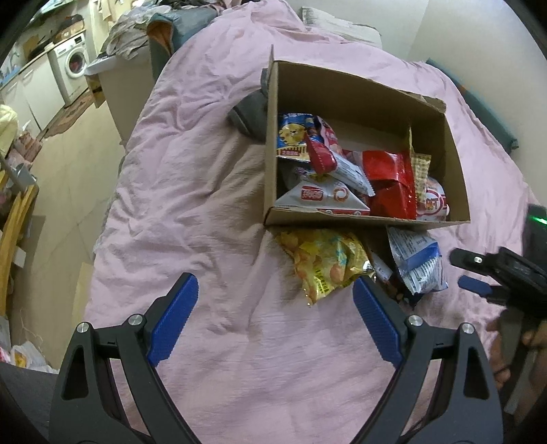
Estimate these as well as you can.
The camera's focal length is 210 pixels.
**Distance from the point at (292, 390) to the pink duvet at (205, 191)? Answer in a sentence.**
The distance from the pink duvet at (205, 191) to the point at (292, 390) is 0.251 m.

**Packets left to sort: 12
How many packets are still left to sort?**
12 packets

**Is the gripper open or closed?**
The gripper is open.

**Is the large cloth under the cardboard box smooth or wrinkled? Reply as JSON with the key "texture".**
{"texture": "wrinkled"}

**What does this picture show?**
A gripper with blue-tipped black fingers reaches over a pinkish bedcover where a cardboard box holds several colourful packets, with more packets lying beside it.

